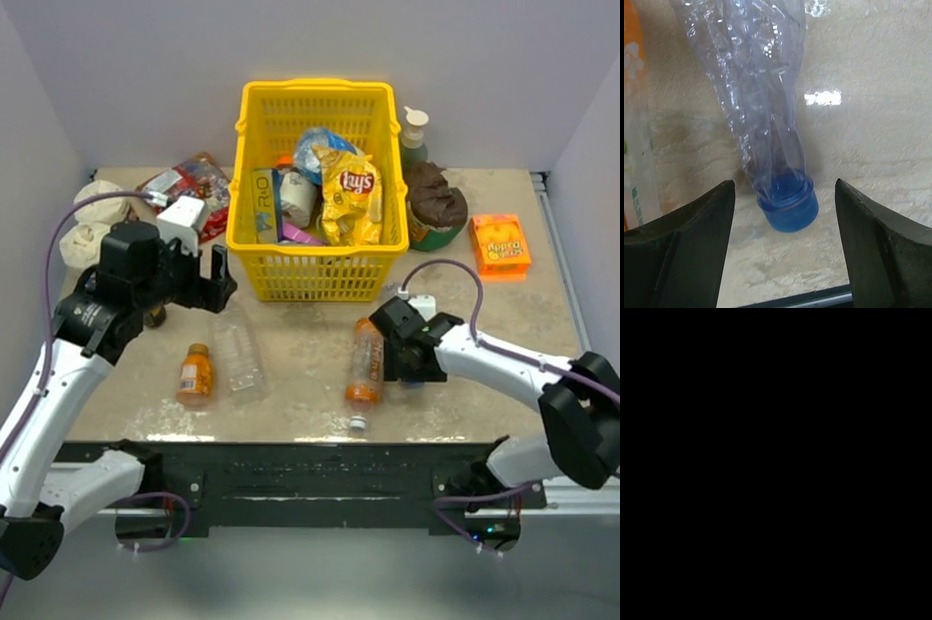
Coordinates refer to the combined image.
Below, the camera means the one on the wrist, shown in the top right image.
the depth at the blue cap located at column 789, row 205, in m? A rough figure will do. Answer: 0.14 m.
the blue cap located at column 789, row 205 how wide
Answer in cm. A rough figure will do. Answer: 3 cm.
